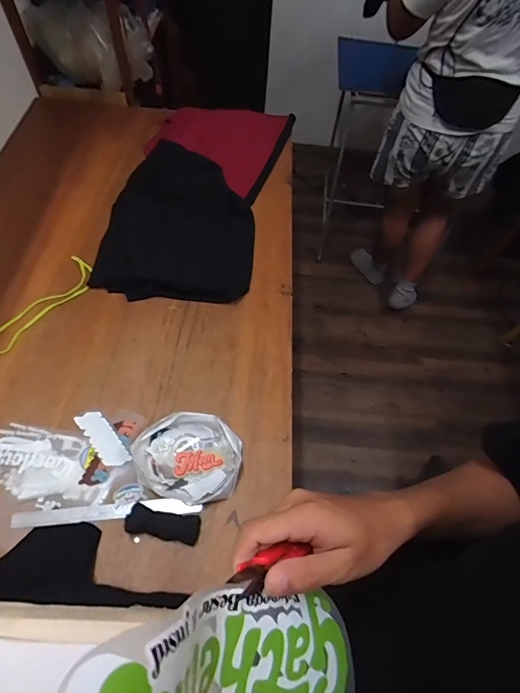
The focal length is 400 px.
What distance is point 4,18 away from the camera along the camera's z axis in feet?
4.043

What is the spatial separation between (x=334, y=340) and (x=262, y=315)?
3.168ft

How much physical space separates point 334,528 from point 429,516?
0.106m

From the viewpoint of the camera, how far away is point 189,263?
3.251 feet

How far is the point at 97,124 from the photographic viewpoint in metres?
1.358

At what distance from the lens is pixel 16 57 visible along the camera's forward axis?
1300 mm

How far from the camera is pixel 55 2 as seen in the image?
125.3 centimetres

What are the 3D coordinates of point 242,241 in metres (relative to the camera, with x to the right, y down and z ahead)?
(-0.048, -0.290, 1.106)

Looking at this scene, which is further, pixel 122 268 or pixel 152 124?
pixel 152 124

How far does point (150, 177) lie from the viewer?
105.4cm

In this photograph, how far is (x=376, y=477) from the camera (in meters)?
1.597

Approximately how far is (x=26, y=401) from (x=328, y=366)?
129.9 cm

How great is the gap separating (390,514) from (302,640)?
0.362ft

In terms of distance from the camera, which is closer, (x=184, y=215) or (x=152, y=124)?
(x=184, y=215)

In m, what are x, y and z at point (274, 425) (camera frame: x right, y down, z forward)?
(0.030, 0.165, 0.840)

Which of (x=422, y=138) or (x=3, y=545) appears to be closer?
(x=3, y=545)

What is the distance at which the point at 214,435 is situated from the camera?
0.800 metres

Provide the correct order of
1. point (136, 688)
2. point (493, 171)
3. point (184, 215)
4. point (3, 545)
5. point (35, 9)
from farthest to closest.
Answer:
point (493, 171)
point (35, 9)
point (184, 215)
point (3, 545)
point (136, 688)

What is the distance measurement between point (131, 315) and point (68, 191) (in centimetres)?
50.7

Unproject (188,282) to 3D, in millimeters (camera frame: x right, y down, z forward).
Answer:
(-177, -160, 995)

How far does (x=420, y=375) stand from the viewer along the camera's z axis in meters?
1.880

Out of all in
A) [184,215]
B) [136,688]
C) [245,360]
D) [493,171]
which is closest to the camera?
[136,688]

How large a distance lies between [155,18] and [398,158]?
1.269 meters
